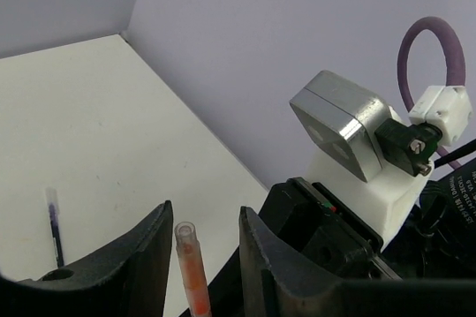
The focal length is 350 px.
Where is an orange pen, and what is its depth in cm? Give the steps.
Position in the image: (189, 252)
Edge pixels: (182, 281), (205, 276)
Size in pixels = √((205 - 182)² + (281 - 276)²) = 24 px
Real size ≈ 1.0 cm
Distance = focal length × real size / size in pixels = 350 × 1.0 / 24 = 14.6 cm
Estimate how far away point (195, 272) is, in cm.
15.0
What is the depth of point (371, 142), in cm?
14.3
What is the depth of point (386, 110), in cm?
13.9
